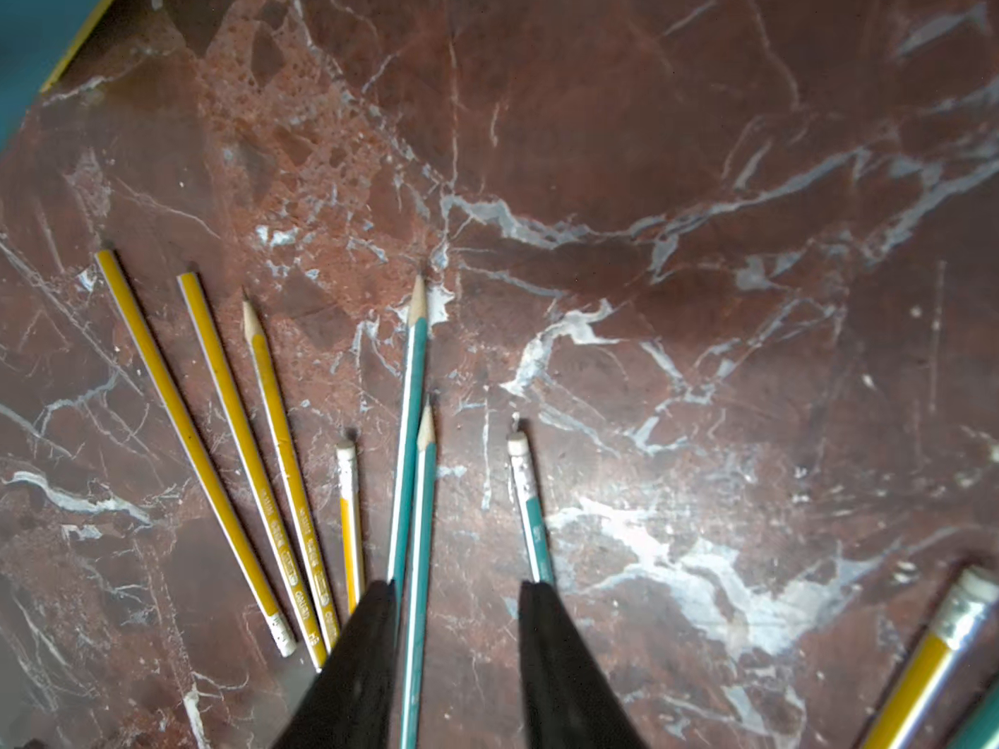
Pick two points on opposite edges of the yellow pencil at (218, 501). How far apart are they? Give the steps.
True span ~ 18.9 cm
Edges: (101, 250), (290, 654)
Span in pixels = sqrt((290 - 101)**2 + (654 - 250)**2) = 446 px
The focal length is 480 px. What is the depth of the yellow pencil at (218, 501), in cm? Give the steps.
Depth = focal length * true span / span in pixels = 480 * 18.9 / 446 = 20.3 cm
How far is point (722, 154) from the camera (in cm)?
12.4
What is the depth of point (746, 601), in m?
0.145
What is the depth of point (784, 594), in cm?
14.0
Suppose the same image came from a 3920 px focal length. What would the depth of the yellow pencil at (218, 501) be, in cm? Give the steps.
Depth = focal length * true span / span in pixels = 3920 * 18.9 / 446 = 166.1 cm
